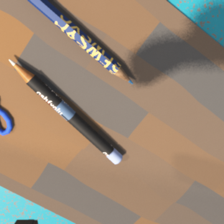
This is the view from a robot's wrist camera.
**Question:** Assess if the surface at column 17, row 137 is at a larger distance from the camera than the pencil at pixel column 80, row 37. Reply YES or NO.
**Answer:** YES

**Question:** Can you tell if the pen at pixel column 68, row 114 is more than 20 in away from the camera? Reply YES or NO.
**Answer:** NO

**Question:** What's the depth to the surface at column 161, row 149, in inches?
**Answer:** ~10.3 in

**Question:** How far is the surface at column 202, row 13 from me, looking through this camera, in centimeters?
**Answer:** ~21.6 cm

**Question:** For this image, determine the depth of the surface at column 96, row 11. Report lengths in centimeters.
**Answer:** ~21.8 cm

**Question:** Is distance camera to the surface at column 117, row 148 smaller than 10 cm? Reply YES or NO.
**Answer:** NO

